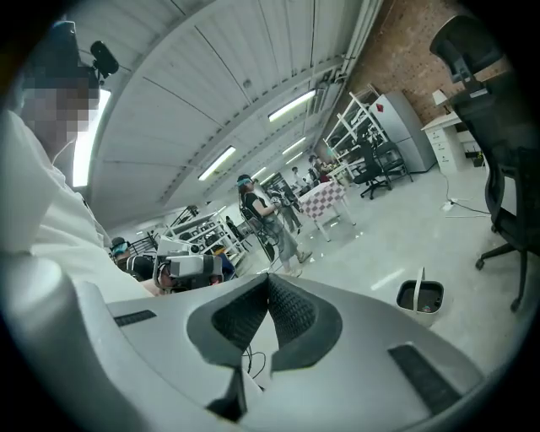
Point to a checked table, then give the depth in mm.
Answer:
(325, 200), 1821 mm

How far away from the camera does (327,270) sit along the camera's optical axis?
4.578 feet

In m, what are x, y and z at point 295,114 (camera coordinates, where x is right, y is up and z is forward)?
(0.836, 3.222, 3.501)

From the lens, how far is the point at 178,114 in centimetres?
136.6

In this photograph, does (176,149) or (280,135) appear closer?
(176,149)

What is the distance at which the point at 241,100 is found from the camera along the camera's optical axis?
6.221ft

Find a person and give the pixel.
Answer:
(258,211)

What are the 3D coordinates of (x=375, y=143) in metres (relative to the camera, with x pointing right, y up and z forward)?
(2.377, 1.571, 2.148)

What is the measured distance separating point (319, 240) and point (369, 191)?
175.6 cm

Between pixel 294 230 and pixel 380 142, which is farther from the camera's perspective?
pixel 294 230

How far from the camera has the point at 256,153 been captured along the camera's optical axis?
4.250 m

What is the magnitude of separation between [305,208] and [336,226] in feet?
2.816

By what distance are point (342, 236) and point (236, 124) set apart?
288.9 cm

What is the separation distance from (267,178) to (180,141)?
12.829ft

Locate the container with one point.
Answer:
(420, 298)

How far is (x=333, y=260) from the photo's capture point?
1489mm

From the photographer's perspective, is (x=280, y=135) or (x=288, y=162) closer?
(x=280, y=135)

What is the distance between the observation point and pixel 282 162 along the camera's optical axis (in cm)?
525.2

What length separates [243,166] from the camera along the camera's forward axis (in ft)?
14.876

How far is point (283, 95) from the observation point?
206.9 centimetres
